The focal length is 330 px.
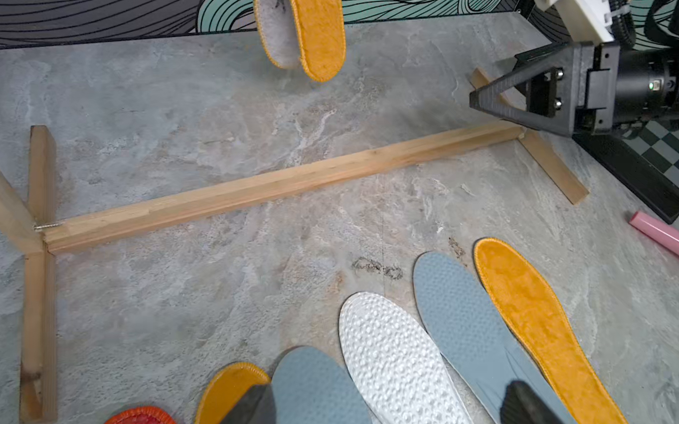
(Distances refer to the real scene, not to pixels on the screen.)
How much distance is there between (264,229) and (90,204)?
167 millimetres

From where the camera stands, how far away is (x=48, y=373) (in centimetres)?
27.8

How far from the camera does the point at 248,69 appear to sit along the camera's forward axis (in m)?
0.510

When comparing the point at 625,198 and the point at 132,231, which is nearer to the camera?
the point at 132,231

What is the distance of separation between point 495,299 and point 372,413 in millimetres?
171

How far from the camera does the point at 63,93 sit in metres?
0.443

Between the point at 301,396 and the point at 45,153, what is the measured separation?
338 mm

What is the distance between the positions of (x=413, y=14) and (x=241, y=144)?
0.511 metres

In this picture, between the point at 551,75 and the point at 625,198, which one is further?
the point at 625,198

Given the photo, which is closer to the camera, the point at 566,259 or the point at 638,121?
the point at 638,121

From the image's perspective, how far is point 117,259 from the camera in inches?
13.47

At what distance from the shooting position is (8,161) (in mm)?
386

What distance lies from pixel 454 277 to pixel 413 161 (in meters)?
0.155

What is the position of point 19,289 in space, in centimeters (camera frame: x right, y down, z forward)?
(-26.2, 6.0, 32.1)

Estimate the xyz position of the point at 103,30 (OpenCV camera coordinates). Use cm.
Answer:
(-32.9, -24.4, 52.7)

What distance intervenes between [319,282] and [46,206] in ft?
0.843

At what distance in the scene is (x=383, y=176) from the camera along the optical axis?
430 millimetres

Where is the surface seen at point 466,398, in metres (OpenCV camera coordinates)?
(0.120, 0.163, 0.300)

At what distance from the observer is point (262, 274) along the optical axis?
0.346 m

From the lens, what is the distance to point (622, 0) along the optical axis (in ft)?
0.803

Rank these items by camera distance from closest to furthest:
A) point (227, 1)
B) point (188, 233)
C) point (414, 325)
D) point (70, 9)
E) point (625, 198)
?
point (414, 325) → point (188, 233) → point (625, 198) → point (70, 9) → point (227, 1)

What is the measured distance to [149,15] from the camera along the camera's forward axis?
0.536 meters

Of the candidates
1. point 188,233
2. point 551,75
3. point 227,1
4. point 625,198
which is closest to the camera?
point 551,75
